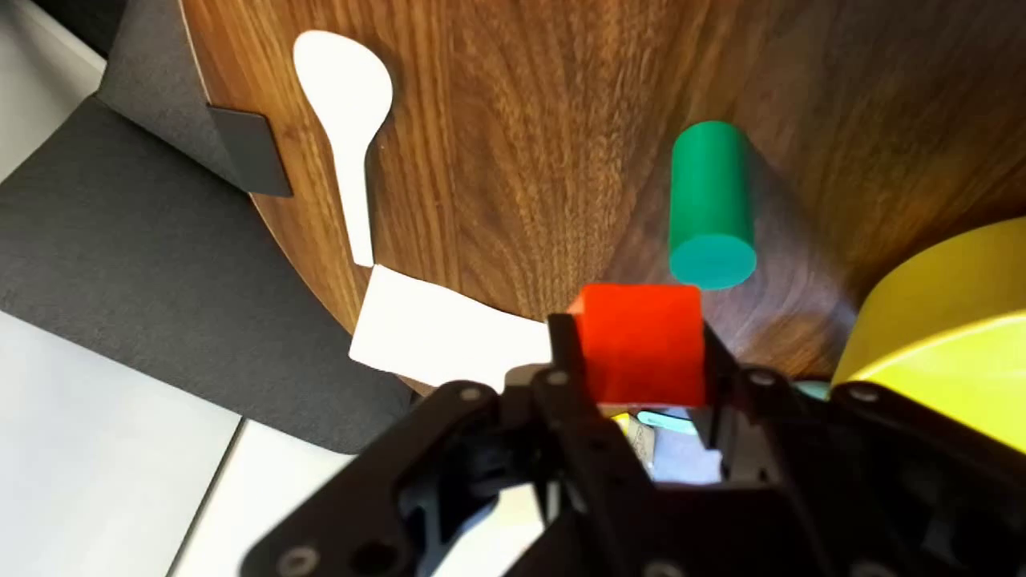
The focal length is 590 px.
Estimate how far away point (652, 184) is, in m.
0.256
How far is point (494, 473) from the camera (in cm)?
11.9
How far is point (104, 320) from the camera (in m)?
1.141
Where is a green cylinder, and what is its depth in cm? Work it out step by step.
Position in the image: (710, 217)
Opposite edges: (670, 208), (748, 202)
Size in the image = √((748 - 670)² + (208 - 202)²) = 78 px
True size ≈ 2.6 cm
Depth = focal length · true size / size in the image = 590 · 2.6 / 78 = 19.7 cm
